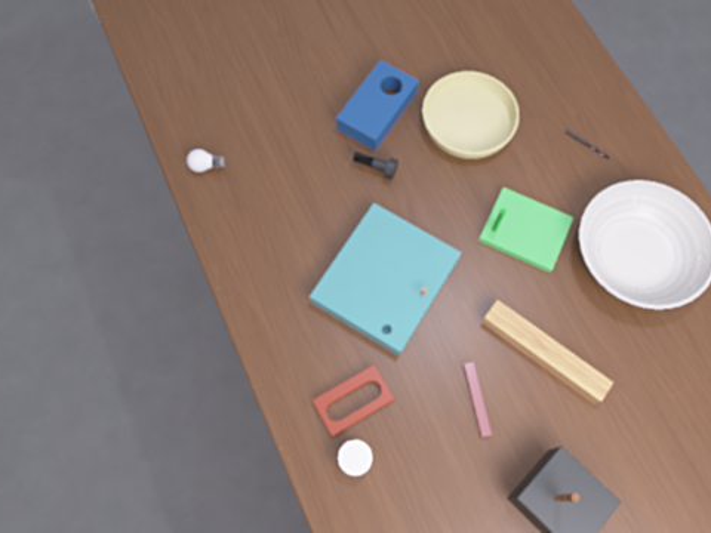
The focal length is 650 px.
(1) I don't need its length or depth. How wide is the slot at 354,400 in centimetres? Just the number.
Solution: 1.9
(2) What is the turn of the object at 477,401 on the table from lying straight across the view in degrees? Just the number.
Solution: 79
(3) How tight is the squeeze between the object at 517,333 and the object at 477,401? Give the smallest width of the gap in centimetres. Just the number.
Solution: 4.0
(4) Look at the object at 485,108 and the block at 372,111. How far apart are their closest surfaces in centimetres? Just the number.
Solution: 1.6
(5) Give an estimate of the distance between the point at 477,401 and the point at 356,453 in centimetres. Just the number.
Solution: 12.6
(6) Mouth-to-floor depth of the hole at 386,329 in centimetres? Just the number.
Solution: 1.0
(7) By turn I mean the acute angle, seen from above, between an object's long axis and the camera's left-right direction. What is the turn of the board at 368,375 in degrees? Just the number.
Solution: 30
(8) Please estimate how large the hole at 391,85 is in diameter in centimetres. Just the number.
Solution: 2.5
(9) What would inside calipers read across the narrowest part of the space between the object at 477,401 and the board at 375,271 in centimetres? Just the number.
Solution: 5.8
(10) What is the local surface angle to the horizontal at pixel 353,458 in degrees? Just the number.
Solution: 0
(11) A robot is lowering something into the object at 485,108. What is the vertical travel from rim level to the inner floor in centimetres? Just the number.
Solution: 1.7
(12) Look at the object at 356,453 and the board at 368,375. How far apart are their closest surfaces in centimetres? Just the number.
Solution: 1.4
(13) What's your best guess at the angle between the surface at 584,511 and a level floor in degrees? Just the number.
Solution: 0
